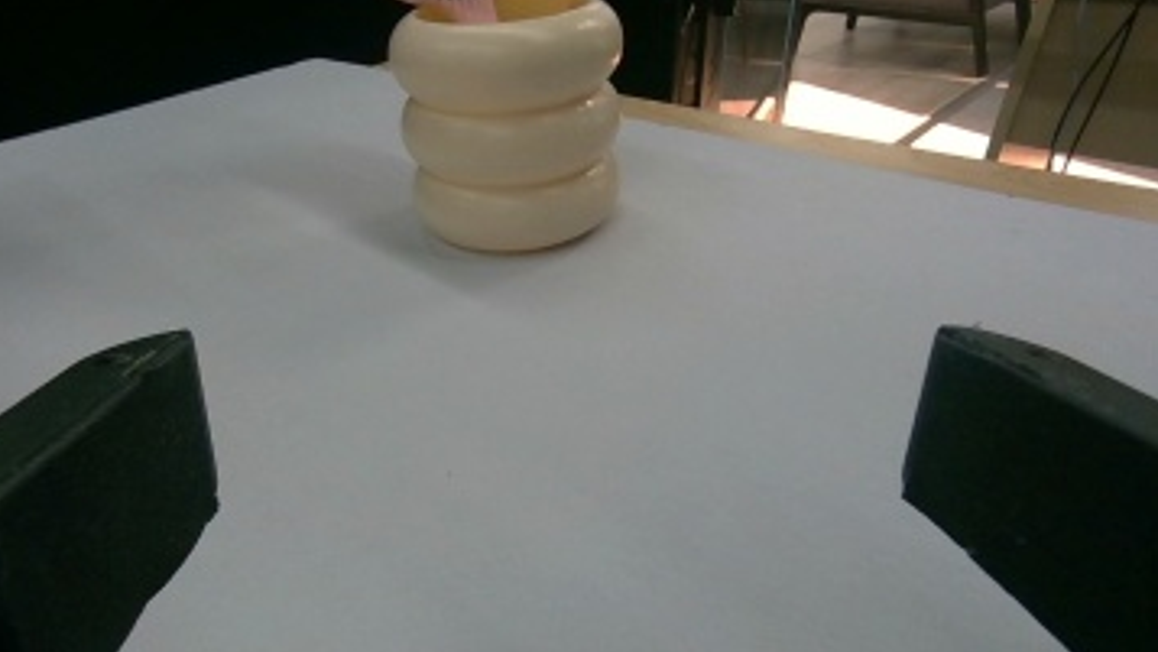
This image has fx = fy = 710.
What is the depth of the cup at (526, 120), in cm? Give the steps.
Physical span ≈ 9.5 cm
Opposite edges: (403, 120), (617, 120)
Span in the image = 617 - 403 = 214 px
Depth = focal length · physical span / span in the image = 710 · 9.5 / 214 = 31.5 cm
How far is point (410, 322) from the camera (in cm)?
29.0
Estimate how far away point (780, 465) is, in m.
0.21
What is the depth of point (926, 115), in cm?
249.5
